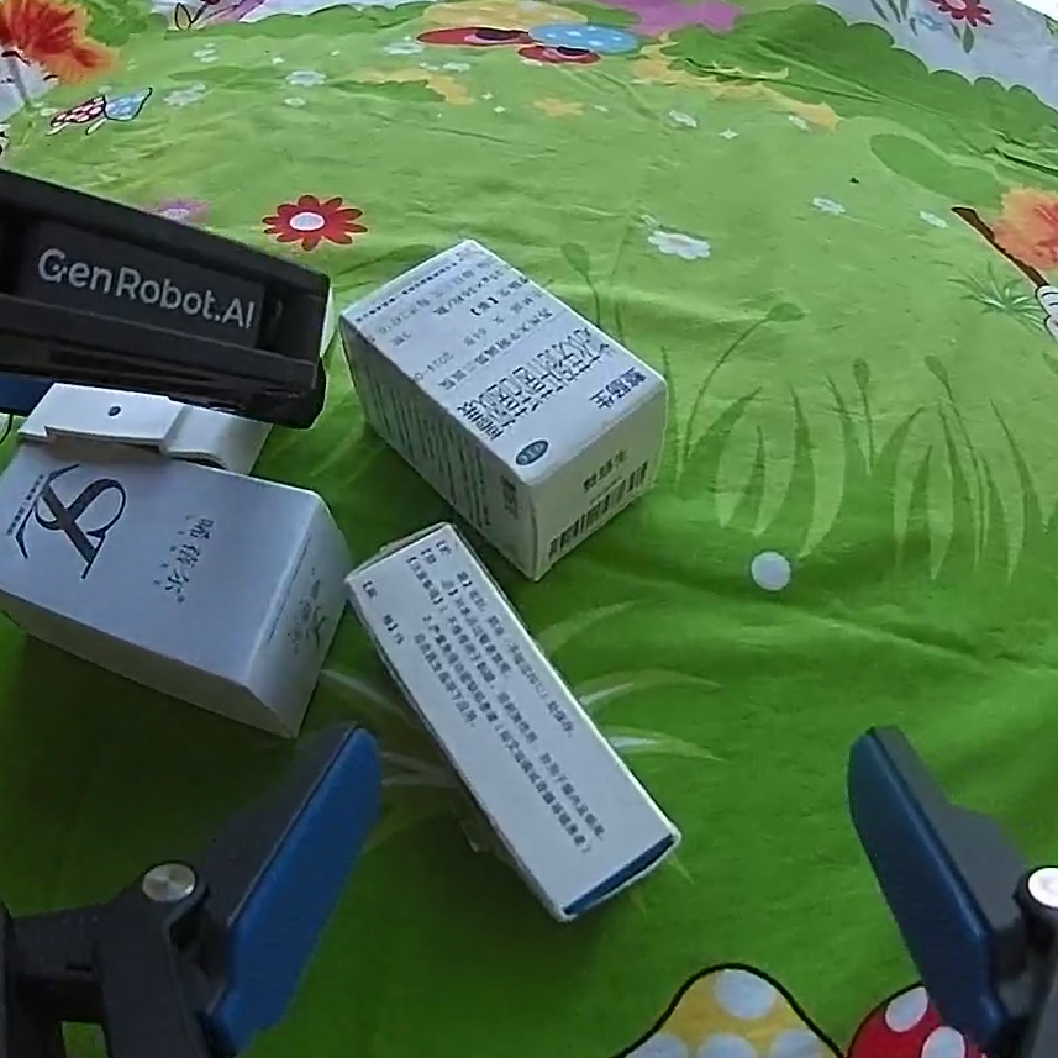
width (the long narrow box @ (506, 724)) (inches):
1
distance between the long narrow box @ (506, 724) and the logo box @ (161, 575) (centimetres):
7
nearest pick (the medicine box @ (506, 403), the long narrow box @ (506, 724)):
long narrow box
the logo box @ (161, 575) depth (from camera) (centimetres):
13
